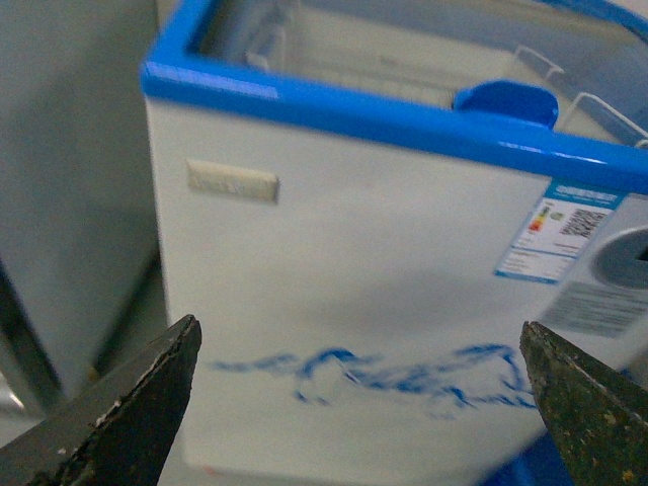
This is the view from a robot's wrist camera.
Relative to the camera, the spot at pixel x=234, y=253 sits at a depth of 37.0 cm.
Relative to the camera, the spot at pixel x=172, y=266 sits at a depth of 38.5 cm.
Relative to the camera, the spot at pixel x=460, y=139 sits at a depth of 29.1 cm.
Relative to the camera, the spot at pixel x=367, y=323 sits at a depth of 42.1 cm.
